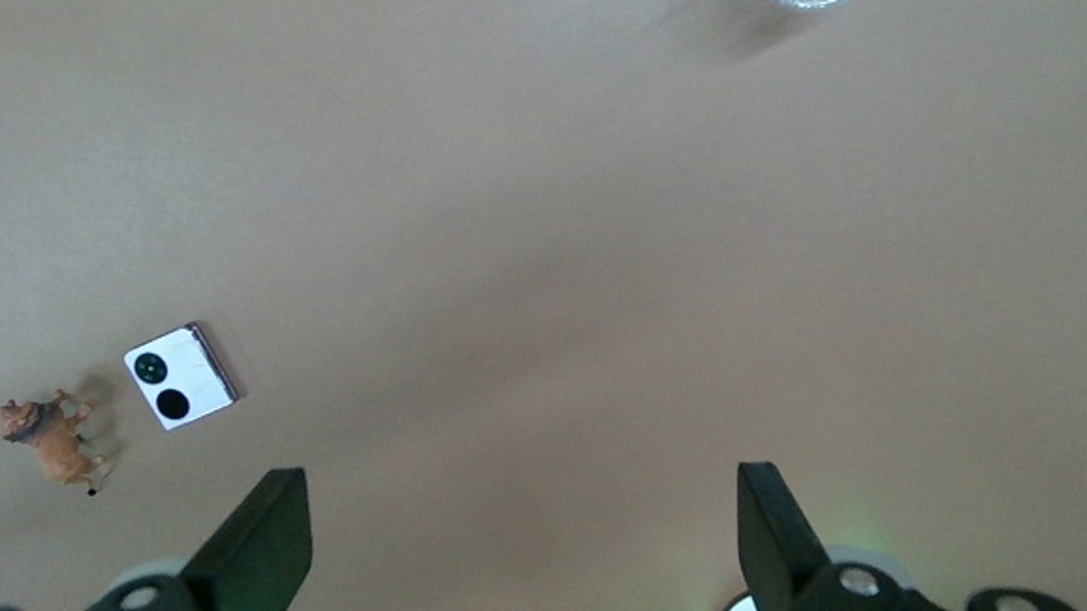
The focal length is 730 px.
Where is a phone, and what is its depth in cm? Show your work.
Pixel: (179, 376)
Edge pixels: (158, 336), (203, 417)
Span in the image = sqrt((203 - 158)^2 + (417 - 336)^2) = 93 px
Real span: about 8.6 cm
Depth = focal length * real span / span in the image = 730 * 8.6 / 93 = 67.5 cm
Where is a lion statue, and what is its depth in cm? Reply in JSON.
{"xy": [47, 438], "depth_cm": 68.0}
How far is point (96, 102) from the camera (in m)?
0.636
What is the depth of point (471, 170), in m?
0.638
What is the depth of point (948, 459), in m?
0.681
